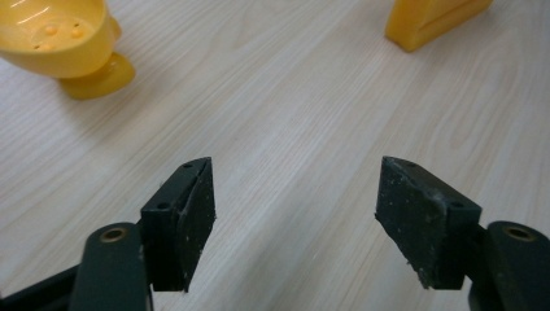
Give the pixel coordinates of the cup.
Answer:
(61, 44)

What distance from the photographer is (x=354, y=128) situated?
19.3 cm

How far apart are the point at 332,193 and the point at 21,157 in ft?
0.653

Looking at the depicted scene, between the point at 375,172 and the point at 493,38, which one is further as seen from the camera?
the point at 493,38

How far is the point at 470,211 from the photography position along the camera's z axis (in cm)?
6.6

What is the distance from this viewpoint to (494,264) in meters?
0.058

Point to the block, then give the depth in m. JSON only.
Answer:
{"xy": [431, 20], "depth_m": 0.218}

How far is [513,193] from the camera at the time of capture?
0.169 metres

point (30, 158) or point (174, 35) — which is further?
point (174, 35)

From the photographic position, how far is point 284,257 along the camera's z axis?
0.149m

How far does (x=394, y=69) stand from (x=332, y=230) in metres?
0.143

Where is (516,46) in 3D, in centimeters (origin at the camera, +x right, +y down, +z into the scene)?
(20.7, -9.4, 23.9)

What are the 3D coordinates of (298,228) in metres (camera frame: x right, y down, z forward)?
(0.013, 0.041, 0.157)

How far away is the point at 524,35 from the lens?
0.246m

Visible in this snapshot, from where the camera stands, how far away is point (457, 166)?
0.586ft

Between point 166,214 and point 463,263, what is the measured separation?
0.242 ft

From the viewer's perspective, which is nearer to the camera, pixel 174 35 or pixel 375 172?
pixel 375 172

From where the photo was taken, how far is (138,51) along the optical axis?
0.760ft

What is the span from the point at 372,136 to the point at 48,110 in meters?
0.229
